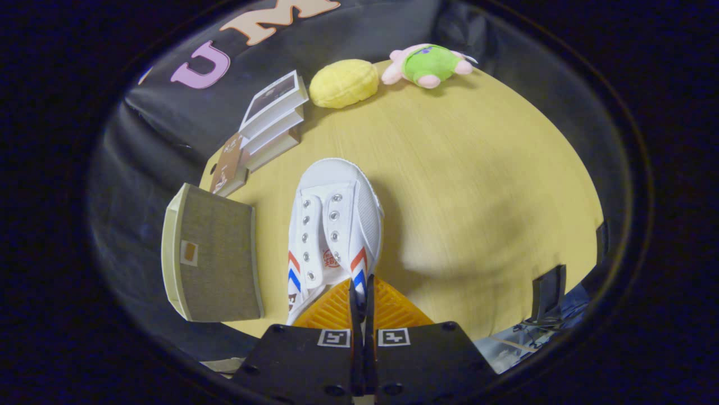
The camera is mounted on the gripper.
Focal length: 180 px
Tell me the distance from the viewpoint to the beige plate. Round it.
There isn't a beige plate in this view.

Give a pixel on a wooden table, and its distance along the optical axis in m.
(477, 185), 0.22 m

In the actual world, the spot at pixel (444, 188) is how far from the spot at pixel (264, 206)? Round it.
Straight-line distance, the spot at pixel (444, 188) to the spot at pixel (264, 206): 0.35 m.

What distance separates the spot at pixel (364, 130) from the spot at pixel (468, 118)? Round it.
The direct distance between the spot at pixel (364, 130) and the spot at pixel (468, 118) works out to 0.20 m.

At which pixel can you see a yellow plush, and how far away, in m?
(344, 83), 0.28 m

